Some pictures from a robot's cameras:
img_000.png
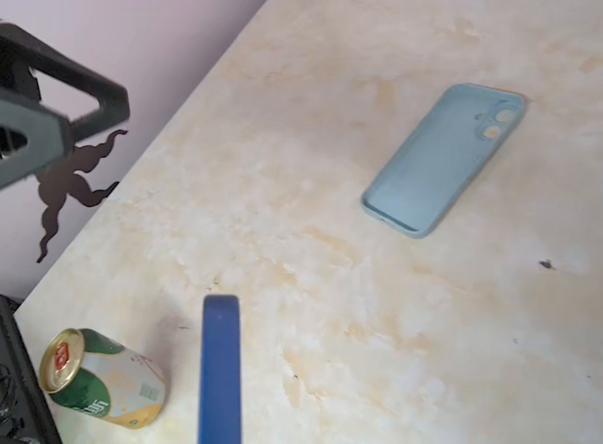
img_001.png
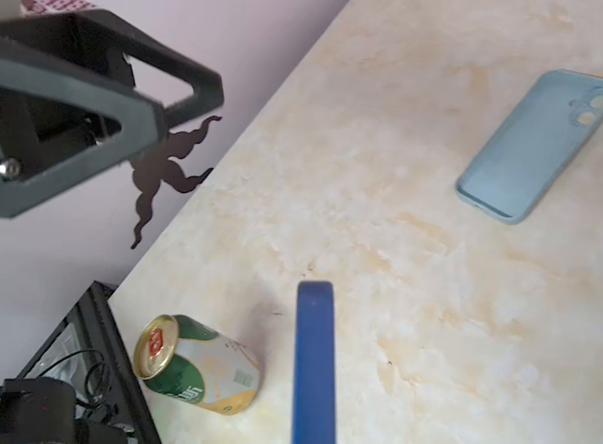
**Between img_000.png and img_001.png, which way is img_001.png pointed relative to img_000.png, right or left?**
left

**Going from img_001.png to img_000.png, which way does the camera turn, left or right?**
right

